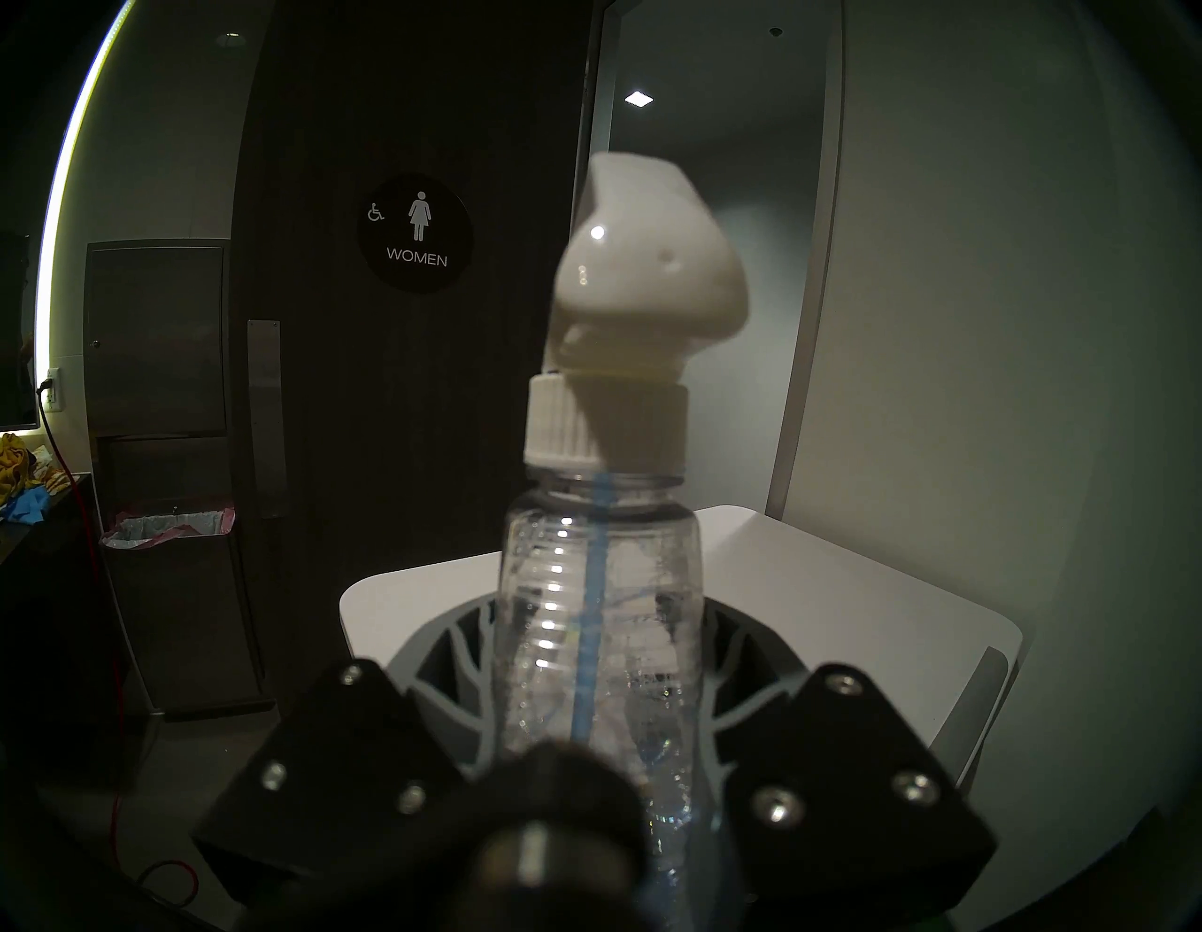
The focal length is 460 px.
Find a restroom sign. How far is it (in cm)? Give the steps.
Pixel: (415, 228)
Endpoints: (388, 180), (442, 288)
Size in the image = √((442 − 388)² + (288 − 180)²) = 121 px
Physical size ≈ 30.0 cm
Distance from the camera = focal length × physical size ÷ size in the image = 460 × 30.0 ÷ 121 = 114.0 cm
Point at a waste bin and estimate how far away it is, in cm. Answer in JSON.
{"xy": [173, 564], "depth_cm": 112.8}
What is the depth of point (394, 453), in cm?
124.5
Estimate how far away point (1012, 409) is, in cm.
48.7
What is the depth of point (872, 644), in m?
0.430
